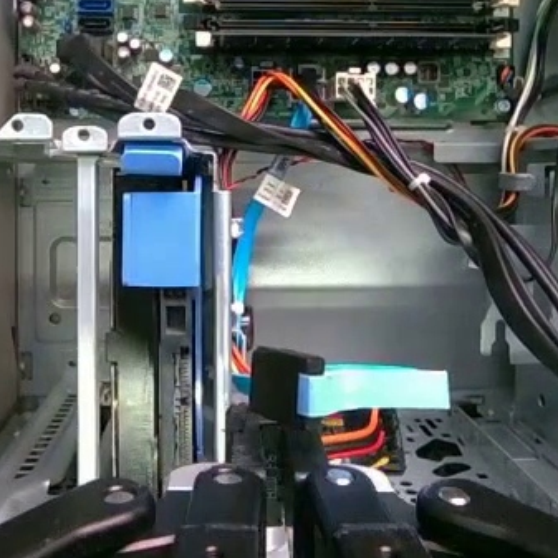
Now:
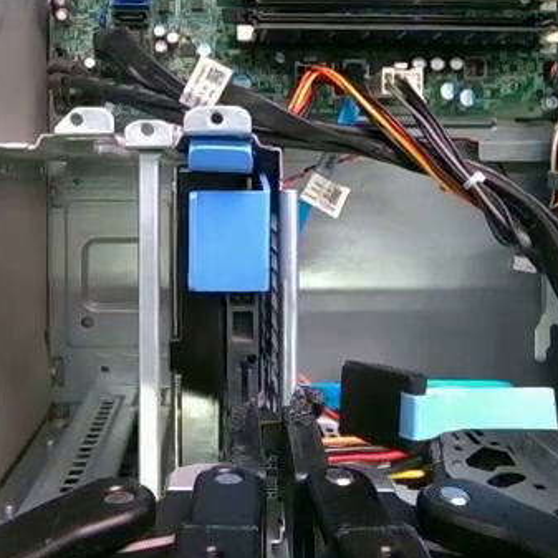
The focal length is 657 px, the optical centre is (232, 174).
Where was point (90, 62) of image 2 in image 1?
[55, 67]
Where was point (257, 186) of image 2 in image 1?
[191, 187]
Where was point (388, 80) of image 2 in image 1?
[341, 84]
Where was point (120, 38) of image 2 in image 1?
[78, 45]
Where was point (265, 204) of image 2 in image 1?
[196, 204]
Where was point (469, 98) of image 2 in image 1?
[423, 102]
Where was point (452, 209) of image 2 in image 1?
[407, 209]
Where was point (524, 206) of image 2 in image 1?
[466, 206]
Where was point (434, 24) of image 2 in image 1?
[388, 30]
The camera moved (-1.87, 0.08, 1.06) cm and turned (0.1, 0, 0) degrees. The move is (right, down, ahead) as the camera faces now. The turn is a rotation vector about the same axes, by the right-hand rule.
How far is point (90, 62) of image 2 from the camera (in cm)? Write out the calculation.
In image 1: (55, 67)
Lens distortion: small
Without the rotation = (55, 67) rotated by (-0.1, 0, 0) degrees = (55, 68)
Disparity in x = 55 - 90 = -35 px
Pixels from centre = 55 - 232 = -177 px
Depth = (focal length · move right - pixels from centre · move ahead) / disparity = (657 · (-1.87) - (-177) · 1.06) / (-35) = (-1228.59 - (-187.62)) / (-35) = -1040.97 / (-35) = 29.7 cm
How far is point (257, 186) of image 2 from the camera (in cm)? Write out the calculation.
In image 1: (191, 187)
Lens distortion: small
Without the rotation = (191, 187) rotated by (-0.1, 0, 0) degrees = (191, 188)
Disparity in x = 191 - 257 = -66 px
Pixels from centre = 191 - 232 = -41 px
Depth = (focal length · move right - pixels from centre · move ahead) / disparity = (657 · (-1.87) - (-41) · 1.06) / (-66) = (-1228.59 - (-43.46)) / (-66) = -1185.13 / (-66) = 18.0 cm
